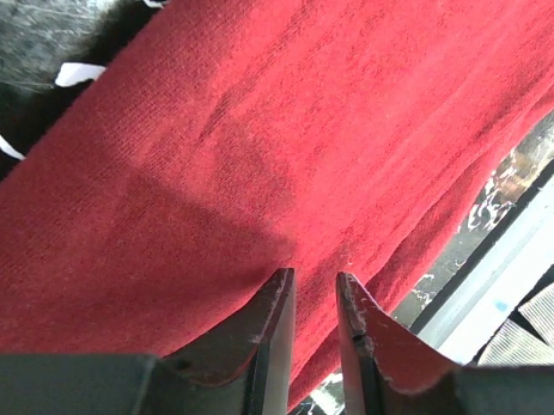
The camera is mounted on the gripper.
> How far is the maroon cloth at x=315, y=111 in front of your fingers, counting only the direction they point?
0.017 m
